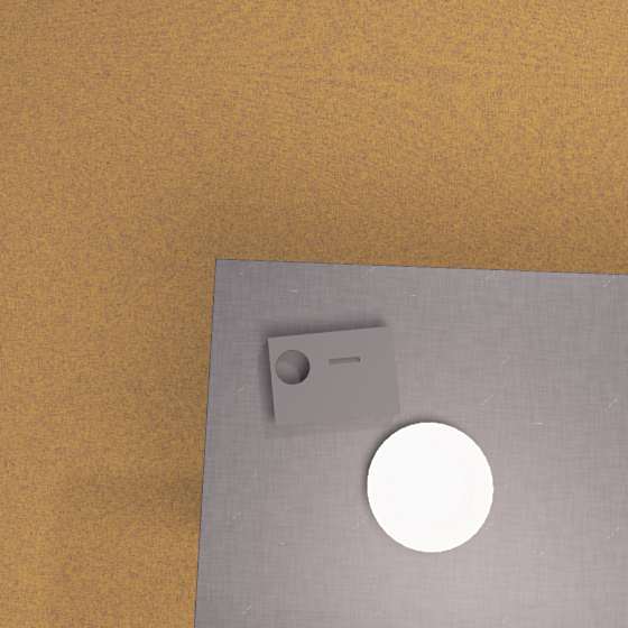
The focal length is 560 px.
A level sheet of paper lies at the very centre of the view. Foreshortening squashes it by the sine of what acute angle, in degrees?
83°
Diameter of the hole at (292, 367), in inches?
2 in
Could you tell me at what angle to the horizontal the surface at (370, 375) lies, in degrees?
0°
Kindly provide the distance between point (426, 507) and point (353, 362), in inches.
10 in
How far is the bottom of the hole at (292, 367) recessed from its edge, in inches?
1 in
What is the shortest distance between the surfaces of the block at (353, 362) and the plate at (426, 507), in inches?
1 in
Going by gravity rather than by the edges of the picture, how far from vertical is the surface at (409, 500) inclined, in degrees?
90°
